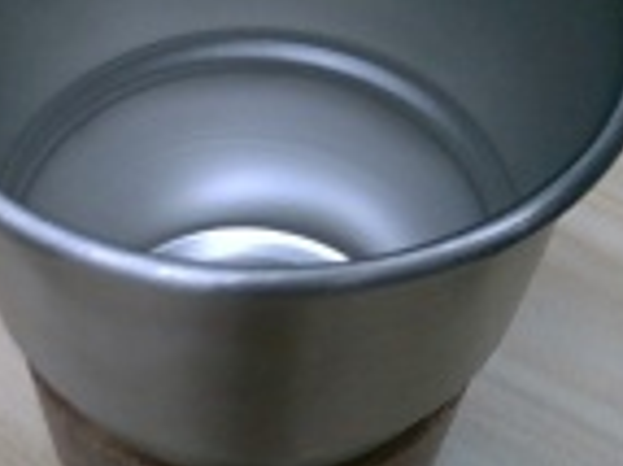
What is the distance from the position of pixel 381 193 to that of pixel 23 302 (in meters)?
0.077

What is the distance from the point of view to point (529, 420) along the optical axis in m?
0.165

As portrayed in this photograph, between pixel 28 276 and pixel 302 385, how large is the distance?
0.029 metres

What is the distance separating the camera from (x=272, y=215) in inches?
6.59

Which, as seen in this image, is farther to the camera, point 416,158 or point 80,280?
point 416,158

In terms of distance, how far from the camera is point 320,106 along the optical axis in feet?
0.504

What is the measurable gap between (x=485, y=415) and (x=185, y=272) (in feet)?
0.331

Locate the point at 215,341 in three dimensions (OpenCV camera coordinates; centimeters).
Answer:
(-0.9, 1.0, 8.4)

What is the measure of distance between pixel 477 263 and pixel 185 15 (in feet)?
0.258

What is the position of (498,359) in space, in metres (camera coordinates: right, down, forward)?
(0.032, 0.022, 0.172)

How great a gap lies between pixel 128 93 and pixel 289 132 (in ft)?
0.092

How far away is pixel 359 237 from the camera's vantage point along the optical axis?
163 mm

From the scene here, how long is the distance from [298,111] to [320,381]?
0.231 feet

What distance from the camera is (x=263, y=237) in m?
0.170

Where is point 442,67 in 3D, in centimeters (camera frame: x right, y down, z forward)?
(1.8, -2.4, 14.0)

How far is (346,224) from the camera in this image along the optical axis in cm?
16.3

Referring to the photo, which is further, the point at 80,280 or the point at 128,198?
the point at 128,198

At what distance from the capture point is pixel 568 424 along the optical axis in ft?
0.541

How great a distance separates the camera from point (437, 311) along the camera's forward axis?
8.7 cm

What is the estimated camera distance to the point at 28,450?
152 millimetres
